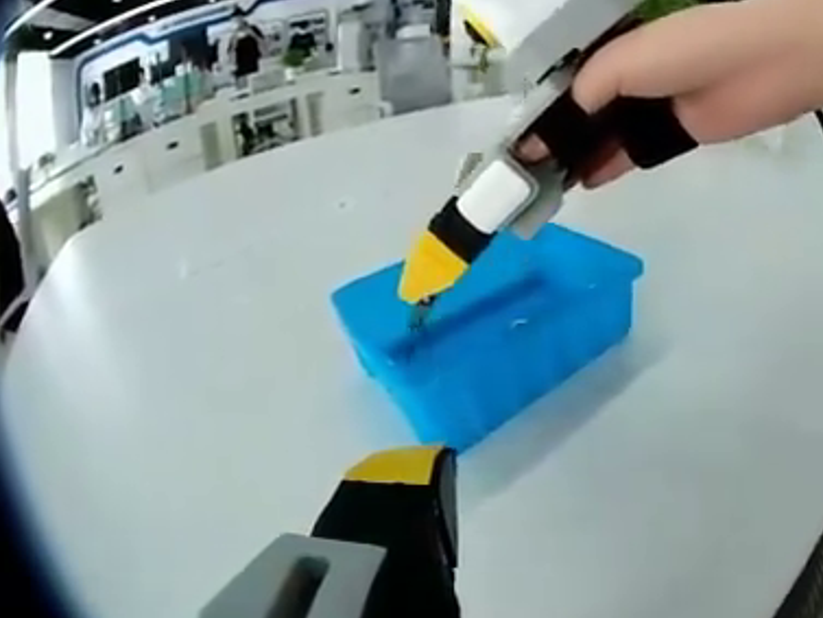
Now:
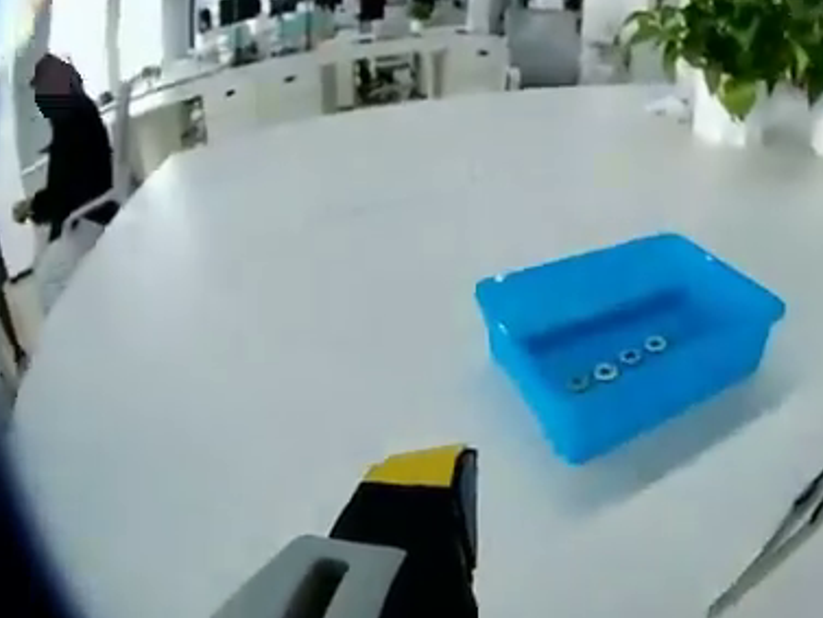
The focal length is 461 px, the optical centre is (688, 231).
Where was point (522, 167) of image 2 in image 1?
[391, 187]
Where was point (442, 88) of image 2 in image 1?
[318, 131]
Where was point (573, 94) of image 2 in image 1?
[438, 114]
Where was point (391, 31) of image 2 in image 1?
[267, 82]
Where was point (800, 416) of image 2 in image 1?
[679, 373]
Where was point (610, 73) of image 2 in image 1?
[479, 91]
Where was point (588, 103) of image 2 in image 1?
[453, 120]
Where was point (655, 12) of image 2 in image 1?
hidden
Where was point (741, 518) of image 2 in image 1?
[629, 485]
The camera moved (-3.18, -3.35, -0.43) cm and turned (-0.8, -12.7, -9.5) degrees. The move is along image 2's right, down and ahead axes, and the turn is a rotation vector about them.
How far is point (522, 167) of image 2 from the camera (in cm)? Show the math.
Match in image 1: (391, 187)
Lens distortion: too large to triangulate
Depth by eye: about 60.3 cm
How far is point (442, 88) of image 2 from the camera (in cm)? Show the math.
Match in image 1: (318, 131)
Lens distortion: too large to triangulate
Depth by eye: about 237.2 cm
